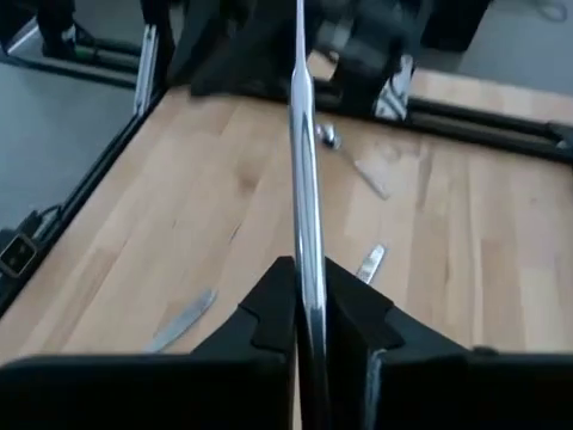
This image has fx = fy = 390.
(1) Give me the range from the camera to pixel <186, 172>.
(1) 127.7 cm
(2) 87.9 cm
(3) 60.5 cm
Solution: (3)
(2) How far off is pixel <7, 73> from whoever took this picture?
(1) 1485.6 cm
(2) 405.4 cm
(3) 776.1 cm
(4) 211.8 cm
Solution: (4)
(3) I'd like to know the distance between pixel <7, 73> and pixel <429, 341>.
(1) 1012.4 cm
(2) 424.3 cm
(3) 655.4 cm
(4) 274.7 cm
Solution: (4)
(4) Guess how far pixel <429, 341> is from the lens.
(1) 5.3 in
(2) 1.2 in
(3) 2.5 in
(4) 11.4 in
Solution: (3)
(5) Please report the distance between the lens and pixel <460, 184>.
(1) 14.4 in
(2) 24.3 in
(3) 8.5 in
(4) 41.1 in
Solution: (2)
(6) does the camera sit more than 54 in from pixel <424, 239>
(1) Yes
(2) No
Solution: (2)
